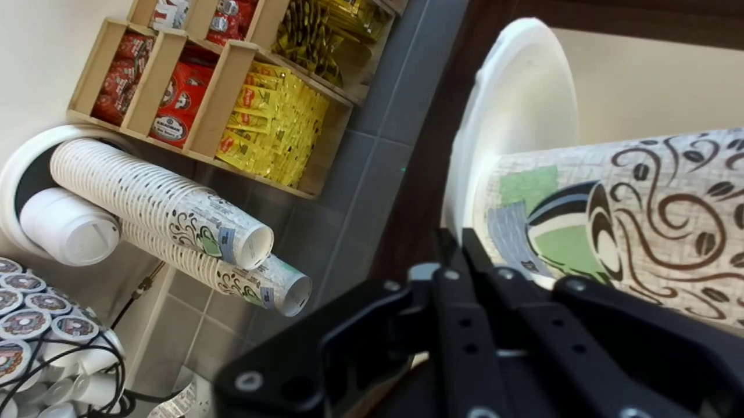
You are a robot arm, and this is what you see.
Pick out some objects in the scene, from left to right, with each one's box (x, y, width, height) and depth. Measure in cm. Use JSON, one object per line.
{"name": "coffee pod", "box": [0, 273, 46, 20], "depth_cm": 56.6}
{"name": "coffee pod", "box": [0, 309, 52, 31], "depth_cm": 49.6}
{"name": "coffee pod", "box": [0, 288, 23, 27], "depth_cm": 52.6}
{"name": "coffee pod", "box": [0, 257, 23, 17], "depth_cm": 59.9}
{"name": "white cup lid", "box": [0, 340, 32, 44], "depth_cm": 46.4}
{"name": "coffee pod", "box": [13, 383, 34, 23], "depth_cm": 55.8}
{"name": "coffee pod", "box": [24, 293, 47, 25], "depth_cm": 54.7}
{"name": "coffee pod", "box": [42, 315, 57, 52], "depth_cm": 51.9}
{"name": "coffee pod", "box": [42, 363, 38, 20], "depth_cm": 57.4}
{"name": "coffee pod", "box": [44, 379, 30, 27], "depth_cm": 57.0}
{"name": "white cup lid", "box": [52, 315, 47, 26], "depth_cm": 51.5}
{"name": "wooden compartment organizer", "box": [67, 19, 286, 180], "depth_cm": 55.3}
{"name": "coffee pod", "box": [73, 373, 44, 35], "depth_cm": 57.1}
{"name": "coffee pod", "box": [78, 329, 46, 46], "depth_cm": 54.6}
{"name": "wooden compartment organizer", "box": [128, 0, 279, 104], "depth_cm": 68.3}

